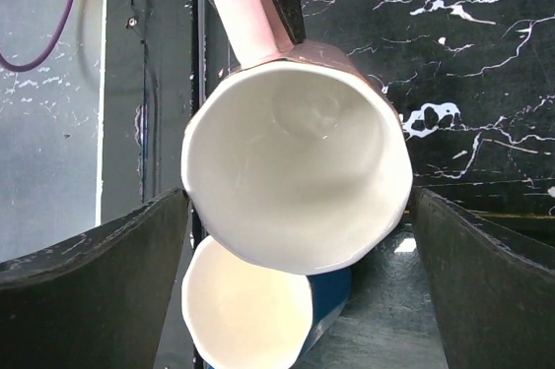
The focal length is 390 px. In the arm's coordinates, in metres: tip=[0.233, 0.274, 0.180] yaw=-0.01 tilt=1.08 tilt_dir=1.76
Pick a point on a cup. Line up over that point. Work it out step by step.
Cup: at (255, 318)
Going straight down, the gripper lands at: (318, 203)
Offset right in the picture ~ -0.054 m
Offset up in the picture ~ -0.063 m
Picture right, in the arm's axes = (cos(yaw), sin(yaw)) = (cos(-0.01), sin(-0.01)) = (1.000, -0.010)
Picture up, in the arm's axes = (-sin(yaw), cos(yaw)) = (0.010, 1.000)
Move = offset right * picture right + offset up * picture up = -0.054 * (1.000, -0.010) + (-0.063) * (0.010, 1.000) = (-0.055, -0.062) m
Target = tip + move = (0.233, 0.274) + (-0.055, -0.062) = (0.178, 0.212) m
Length of the move = sqrt((-0.055)**2 + (-0.062)**2) = 0.083 m
Lined up already (within 0.02 m)? 0.083 >= 0.02, so no
